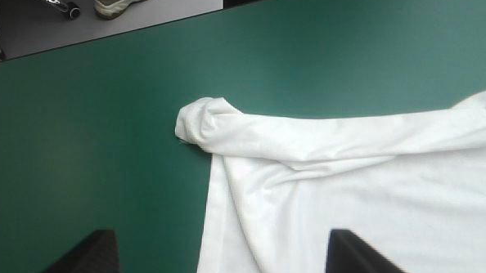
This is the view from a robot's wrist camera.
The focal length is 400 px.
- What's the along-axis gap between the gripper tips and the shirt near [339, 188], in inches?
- approximately 10.4 inches
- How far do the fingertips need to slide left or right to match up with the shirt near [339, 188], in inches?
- 4.7 inches to the right
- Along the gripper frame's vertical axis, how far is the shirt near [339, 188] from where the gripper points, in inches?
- 4.2 inches down
